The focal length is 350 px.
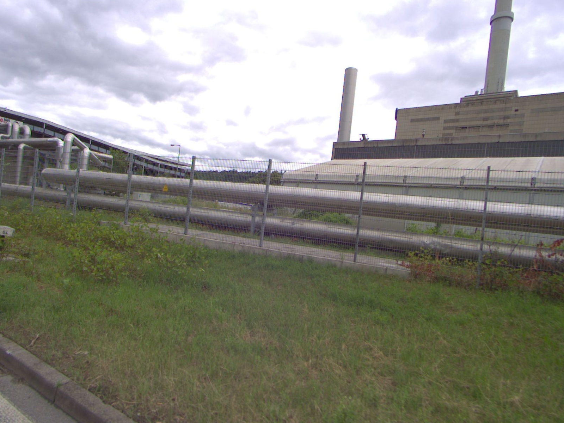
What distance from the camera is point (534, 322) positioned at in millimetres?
5572

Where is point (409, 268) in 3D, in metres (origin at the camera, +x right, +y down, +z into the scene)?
(3.03, 1.30, 8.38)

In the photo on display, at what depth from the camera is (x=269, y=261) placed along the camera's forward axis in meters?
8.38

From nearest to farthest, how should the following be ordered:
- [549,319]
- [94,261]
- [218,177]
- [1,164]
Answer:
[549,319], [94,261], [218,177], [1,164]

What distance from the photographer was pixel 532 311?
5904 millimetres

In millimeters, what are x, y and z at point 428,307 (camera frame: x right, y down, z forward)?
(2414, 1528, 5818)

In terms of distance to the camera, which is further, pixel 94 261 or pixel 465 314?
pixel 94 261

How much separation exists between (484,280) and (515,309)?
1.56 metres

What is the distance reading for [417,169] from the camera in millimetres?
30648

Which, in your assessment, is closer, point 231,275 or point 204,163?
point 231,275

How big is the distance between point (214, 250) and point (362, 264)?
3912 millimetres

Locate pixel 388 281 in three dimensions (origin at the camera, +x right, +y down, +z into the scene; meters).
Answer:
(2.26, 1.44, 7.50)

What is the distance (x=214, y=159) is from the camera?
394 inches

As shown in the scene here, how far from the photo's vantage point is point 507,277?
22.7 feet

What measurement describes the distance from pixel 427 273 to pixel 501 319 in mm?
2138

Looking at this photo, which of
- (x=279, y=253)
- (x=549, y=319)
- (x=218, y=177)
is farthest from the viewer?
(x=218, y=177)

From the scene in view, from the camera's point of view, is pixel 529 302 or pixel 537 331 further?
pixel 529 302

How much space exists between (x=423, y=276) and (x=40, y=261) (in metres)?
7.61

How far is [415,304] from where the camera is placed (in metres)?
5.93

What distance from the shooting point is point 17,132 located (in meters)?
51.5

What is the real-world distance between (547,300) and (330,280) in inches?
159

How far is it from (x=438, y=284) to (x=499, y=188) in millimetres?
20147

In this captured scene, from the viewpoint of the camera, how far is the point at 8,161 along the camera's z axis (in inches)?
554
